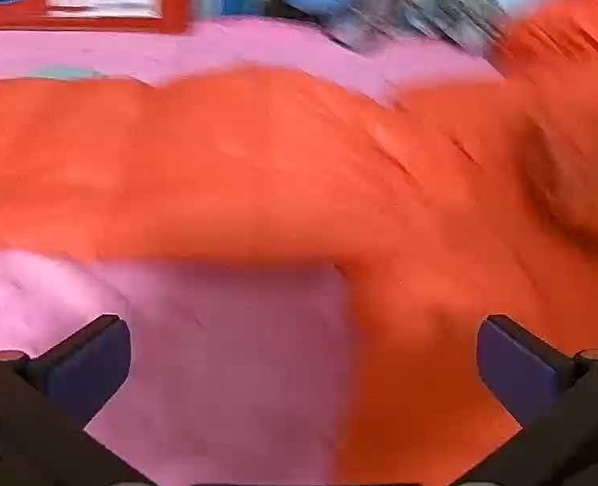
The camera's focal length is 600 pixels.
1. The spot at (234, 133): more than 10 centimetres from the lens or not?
Yep
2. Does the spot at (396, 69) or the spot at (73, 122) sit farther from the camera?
The spot at (396, 69)
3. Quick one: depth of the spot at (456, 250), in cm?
About 23.8 centimetres
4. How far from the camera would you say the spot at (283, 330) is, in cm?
About 23.2 centimetres
